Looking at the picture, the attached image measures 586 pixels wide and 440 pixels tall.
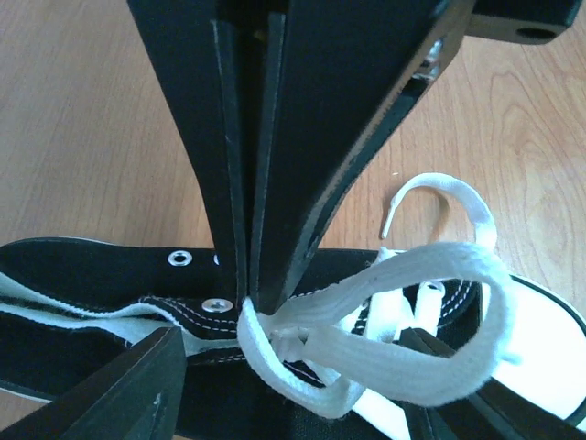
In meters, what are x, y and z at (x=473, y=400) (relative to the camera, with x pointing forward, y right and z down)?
(0.064, 0.033, 0.032)

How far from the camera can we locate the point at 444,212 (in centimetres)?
19.8

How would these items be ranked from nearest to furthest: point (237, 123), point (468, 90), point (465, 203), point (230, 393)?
1. point (237, 123)
2. point (230, 393)
3. point (465, 203)
4. point (468, 90)

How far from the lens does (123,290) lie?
0.129 meters

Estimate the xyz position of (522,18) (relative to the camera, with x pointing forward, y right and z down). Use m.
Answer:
(0.071, 0.047, -0.041)

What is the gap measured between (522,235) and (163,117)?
0.702 ft

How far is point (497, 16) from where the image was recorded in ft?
0.237

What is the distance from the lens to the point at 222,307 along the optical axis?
0.415 ft

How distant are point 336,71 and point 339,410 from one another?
69mm

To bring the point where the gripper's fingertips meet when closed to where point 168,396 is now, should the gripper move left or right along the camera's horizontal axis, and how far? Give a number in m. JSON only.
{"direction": "left", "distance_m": 0.033}

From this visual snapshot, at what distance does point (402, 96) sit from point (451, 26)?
0.103ft

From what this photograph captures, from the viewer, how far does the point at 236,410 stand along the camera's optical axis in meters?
0.126

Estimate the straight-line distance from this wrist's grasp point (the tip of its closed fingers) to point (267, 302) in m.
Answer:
0.023

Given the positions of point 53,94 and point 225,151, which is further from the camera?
point 53,94

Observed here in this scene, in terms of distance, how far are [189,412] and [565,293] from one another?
0.623 feet

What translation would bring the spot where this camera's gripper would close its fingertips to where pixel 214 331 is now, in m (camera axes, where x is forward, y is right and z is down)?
(0.026, -0.026, 0.003)

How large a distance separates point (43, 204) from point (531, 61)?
32.3cm

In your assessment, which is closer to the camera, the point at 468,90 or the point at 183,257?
the point at 183,257

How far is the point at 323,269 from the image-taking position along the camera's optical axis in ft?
0.483

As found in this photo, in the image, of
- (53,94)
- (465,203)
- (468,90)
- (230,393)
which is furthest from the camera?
(468,90)

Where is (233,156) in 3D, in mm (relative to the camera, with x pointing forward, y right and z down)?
(62, -10, -11)

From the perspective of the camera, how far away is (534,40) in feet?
0.263

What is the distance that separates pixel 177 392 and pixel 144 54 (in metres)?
0.211

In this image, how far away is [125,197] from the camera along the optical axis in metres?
0.188

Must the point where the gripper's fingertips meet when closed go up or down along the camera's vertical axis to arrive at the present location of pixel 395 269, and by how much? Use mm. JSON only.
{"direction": "up", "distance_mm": 25}

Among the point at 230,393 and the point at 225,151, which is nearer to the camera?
the point at 225,151

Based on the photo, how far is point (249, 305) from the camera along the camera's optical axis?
8.4 cm
